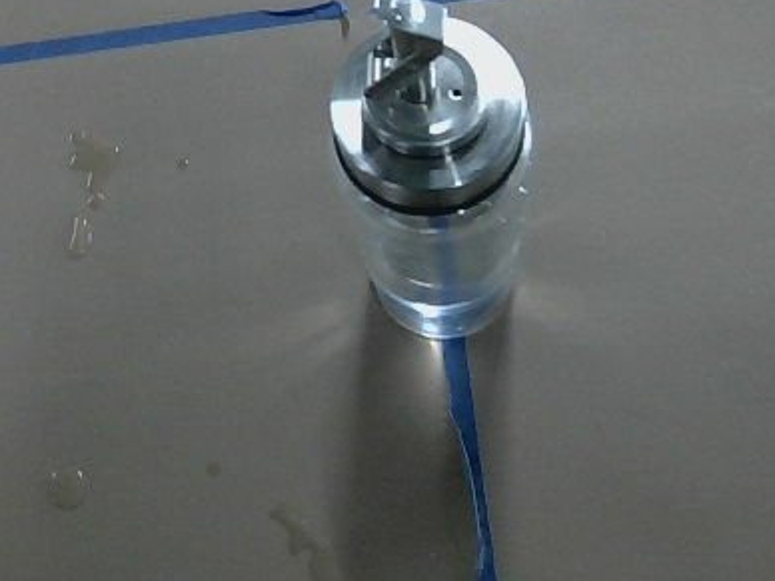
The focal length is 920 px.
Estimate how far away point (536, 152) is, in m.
0.408
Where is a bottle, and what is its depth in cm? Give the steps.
Location: (432, 128)
Edge pixels: (338, 174), (530, 149)
Size in the image = sqrt((530 - 338)^2 + (174 - 149)^2) = 194 px
True size ≈ 5.3 cm
Depth = focal length * true size / size in the image = 920 * 5.3 / 194 = 25.1 cm
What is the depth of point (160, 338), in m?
0.396
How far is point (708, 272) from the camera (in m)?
0.382
